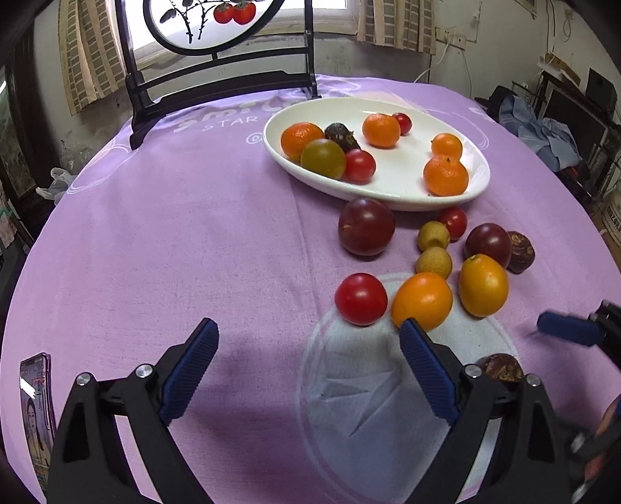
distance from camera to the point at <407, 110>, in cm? Maybe 30.1 cm.
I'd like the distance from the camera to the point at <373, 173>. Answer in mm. Its depth is about 205 mm.
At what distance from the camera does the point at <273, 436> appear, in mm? About 101 mm.
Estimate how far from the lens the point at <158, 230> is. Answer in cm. 19.2 cm from the camera.
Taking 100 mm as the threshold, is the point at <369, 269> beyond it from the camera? yes
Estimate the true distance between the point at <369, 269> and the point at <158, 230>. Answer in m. 0.186 m or so.
